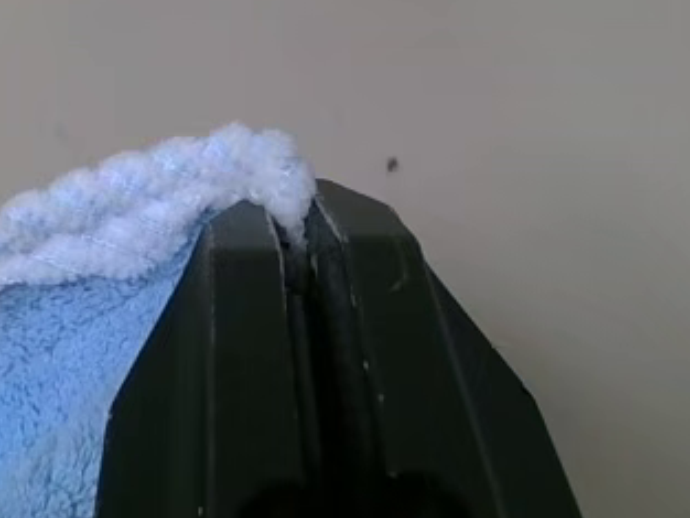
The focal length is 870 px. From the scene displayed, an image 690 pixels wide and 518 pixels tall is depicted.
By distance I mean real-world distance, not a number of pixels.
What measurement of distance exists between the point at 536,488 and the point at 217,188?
1.72 inches

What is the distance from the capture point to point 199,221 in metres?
0.094

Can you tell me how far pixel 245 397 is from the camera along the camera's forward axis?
2.52 inches

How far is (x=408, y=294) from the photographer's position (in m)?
0.073

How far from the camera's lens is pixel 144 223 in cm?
9.7

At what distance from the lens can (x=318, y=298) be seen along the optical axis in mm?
78

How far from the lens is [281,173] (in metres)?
0.090

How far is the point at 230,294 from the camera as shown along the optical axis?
72mm

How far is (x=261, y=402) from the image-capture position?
64mm

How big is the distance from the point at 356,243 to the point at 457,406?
1.7cm

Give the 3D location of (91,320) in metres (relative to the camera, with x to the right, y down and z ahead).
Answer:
(-0.029, 0.007, 0.100)

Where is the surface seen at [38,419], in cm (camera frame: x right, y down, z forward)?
(-3.4, 1.8, 9.5)

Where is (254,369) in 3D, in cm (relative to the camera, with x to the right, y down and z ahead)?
(-0.7, 0.8, 6.6)

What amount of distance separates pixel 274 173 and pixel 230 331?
26 mm

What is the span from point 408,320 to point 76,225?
4.8 cm

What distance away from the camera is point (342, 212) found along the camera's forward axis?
0.278 feet
